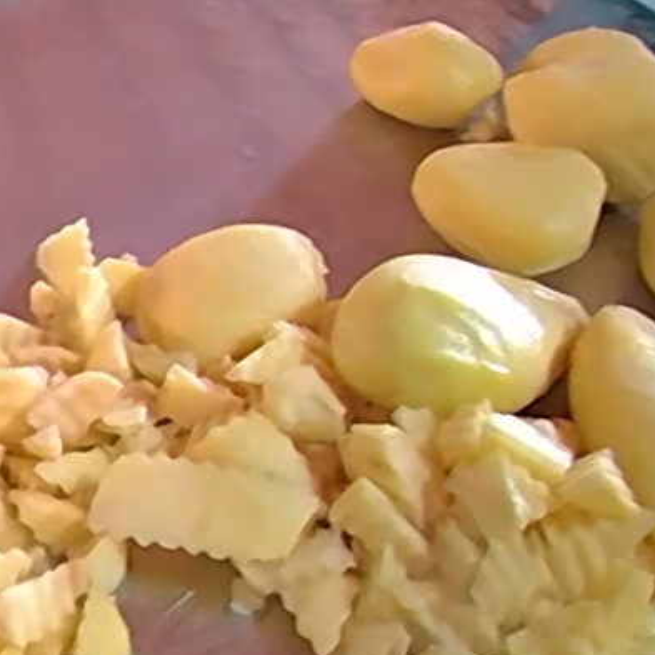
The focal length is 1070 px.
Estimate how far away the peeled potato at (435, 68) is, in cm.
55.4
